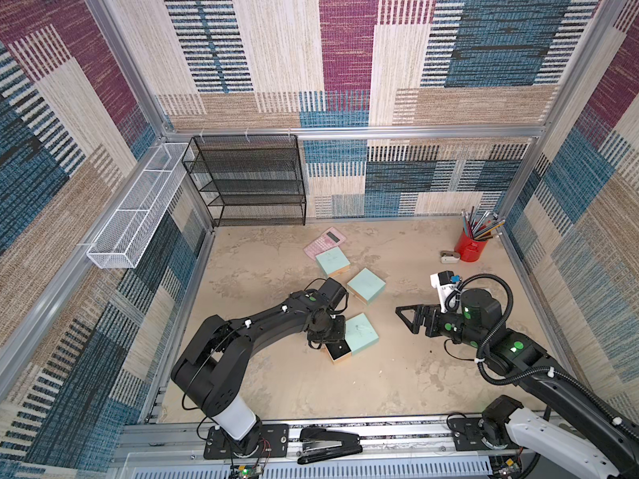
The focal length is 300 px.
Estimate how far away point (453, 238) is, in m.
1.174
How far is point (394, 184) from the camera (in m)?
1.150
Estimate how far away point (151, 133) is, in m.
0.915
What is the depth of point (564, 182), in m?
0.907
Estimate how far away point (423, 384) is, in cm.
84.6
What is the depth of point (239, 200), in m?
1.168
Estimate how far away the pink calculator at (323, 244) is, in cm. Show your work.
Opposite edges: (306, 255), (340, 232)
True size ~ 15.5 cm
Apparent size = sqrt((340 - 306)**2 + (255 - 232)**2) = 41 px
Depth = focal length * true size / apparent size = 300 * 15.5 / 41 = 113.4 cm
